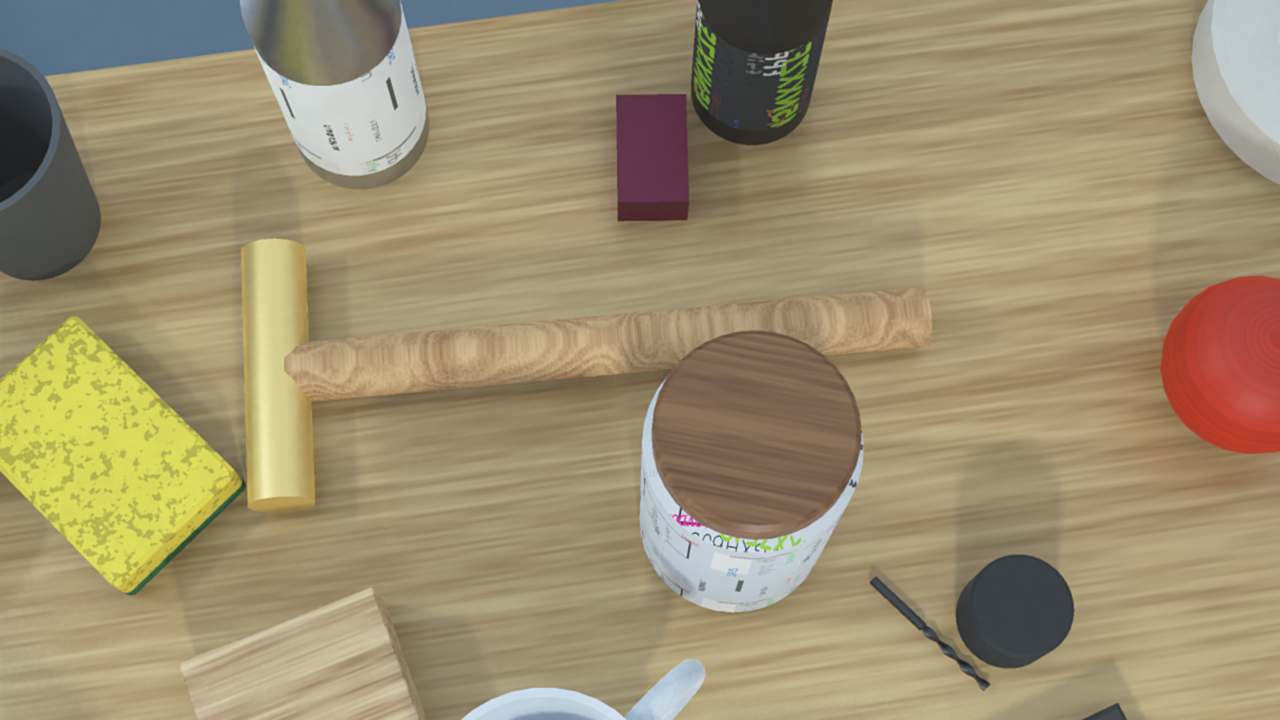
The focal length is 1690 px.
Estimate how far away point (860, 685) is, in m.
0.67
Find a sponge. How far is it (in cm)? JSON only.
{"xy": [107, 457], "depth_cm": 67.6}
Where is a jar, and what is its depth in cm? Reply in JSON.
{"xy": [746, 468], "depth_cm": 55.3}
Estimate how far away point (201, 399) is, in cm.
70.8
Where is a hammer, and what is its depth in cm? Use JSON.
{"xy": [493, 355], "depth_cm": 68.9}
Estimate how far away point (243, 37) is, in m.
1.44
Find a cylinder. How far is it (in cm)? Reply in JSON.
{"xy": [1014, 611], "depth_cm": 65.2}
